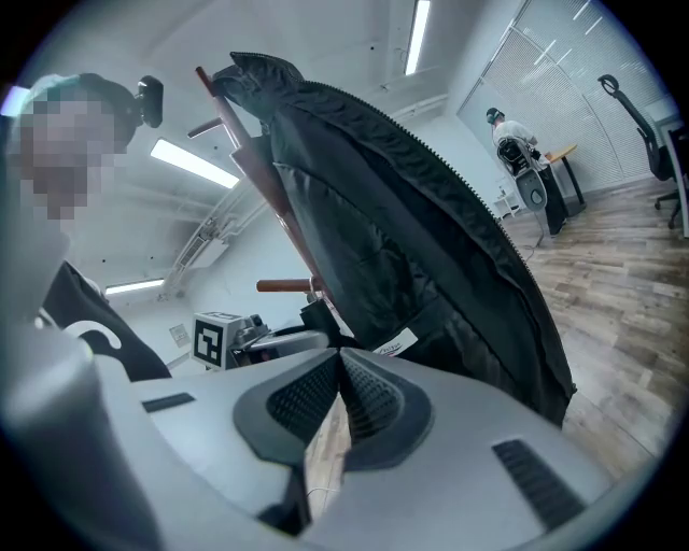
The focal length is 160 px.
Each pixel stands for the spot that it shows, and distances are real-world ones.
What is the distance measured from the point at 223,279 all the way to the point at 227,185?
245.0cm

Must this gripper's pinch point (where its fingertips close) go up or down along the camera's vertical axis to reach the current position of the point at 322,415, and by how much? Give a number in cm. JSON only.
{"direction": "down", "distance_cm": 3.5}

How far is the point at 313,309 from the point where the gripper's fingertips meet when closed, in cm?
10.5

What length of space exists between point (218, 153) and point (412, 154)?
3265 mm

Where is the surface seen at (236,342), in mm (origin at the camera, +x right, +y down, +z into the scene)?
(-139, 90, 177)

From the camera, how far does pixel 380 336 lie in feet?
0.435

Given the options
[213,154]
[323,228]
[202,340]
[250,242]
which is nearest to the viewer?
[323,228]

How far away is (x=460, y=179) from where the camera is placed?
3.84 inches

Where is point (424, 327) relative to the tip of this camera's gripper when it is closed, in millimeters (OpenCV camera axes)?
(67, -12, 4)

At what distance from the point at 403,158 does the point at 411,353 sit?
0.152m

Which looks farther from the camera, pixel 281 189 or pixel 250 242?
pixel 250 242

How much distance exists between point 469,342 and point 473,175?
363.2 centimetres

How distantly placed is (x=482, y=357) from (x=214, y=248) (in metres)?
4.046

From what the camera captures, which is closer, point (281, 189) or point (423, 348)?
point (423, 348)

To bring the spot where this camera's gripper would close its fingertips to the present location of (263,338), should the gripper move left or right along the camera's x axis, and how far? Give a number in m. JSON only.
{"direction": "left", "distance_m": 0.106}

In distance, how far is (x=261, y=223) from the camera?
3095 millimetres

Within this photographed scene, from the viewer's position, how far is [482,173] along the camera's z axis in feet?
7.241

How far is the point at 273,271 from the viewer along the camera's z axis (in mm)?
3124

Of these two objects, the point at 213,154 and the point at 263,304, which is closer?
the point at 213,154

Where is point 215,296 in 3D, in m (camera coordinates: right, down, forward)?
(-3.215, 0.597, 3.432)

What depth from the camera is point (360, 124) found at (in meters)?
0.106

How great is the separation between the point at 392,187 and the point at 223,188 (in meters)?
3.445

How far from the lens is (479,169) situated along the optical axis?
221.3 cm

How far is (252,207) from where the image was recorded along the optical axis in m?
2.763

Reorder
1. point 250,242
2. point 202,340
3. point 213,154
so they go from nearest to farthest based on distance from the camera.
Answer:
1. point 202,340
2. point 213,154
3. point 250,242

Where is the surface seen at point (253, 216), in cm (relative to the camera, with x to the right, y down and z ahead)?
(-182.5, -112.0, 292.7)

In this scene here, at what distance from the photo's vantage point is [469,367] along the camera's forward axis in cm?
9.6
